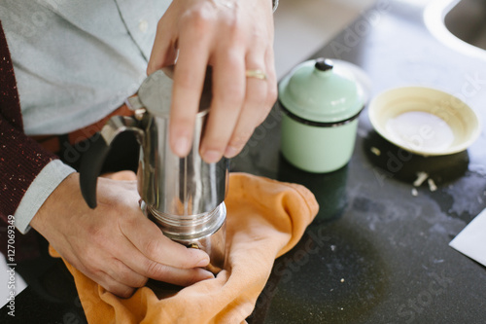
the enamel pot lid width, estimated	10.5 cm.
the mint green enamel pot at x=319, y=116 camera range	90.6 cm.
the mint green enamel pot at x=319, y=116 span	13.9 cm.
the folded orange towel vs the white ceramic bowl farther	The white ceramic bowl.
